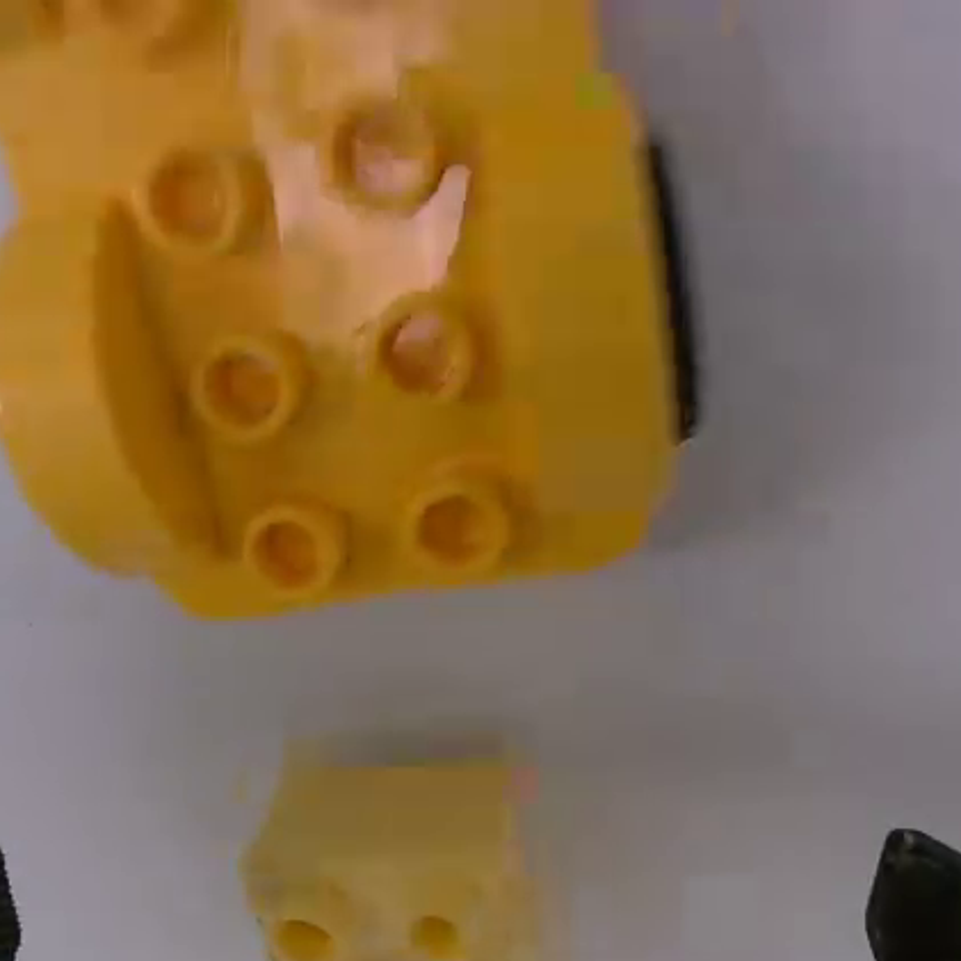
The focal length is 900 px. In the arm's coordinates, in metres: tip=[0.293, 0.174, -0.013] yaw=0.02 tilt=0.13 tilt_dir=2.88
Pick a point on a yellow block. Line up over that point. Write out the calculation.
Yellow block: at (325, 318)
Going straight down, the gripper lands at: (445, 845)
Gap right in the picture ≈ -0.009 m
Gap up in the picture ≈ 0.058 m
Picture right, in the arm's axes = (cos(yaw), sin(yaw)) = (cos(0.02), sin(0.02)) = (1.000, 0.020)
Picture up, in the arm's axes = (-sin(yaw), cos(yaw)) = (-0.020, 1.000)
Move = gap right × picture right + gap up × picture up = -0.009 × (1.000, 0.020) + 0.058 × (-0.020, 1.000) = (-0.010, 0.058) m
New position = tip + move = (0.293, 0.174) + (-0.010, 0.058) = (0.283, 0.232) m
Distance to move = √((-0.010)² + 0.058²) = 0.059 m
Lined up before moving (within 0.02 m)? 0.059 ≥ 0.02, so no
